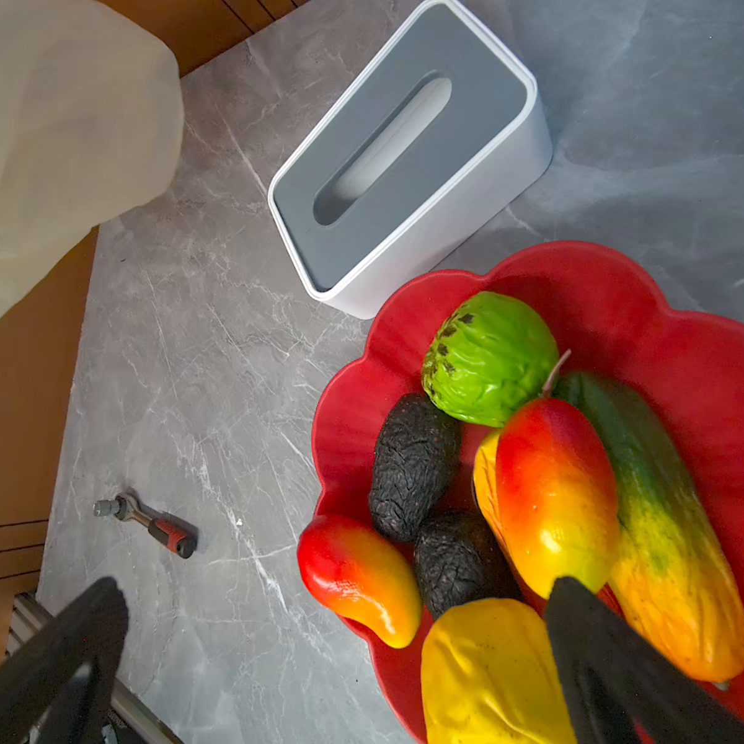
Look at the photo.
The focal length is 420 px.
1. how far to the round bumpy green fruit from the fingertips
about 0.141 m
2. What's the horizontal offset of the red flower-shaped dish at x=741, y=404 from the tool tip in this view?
right 0.176 m
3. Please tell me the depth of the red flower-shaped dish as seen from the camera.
about 0.181 m
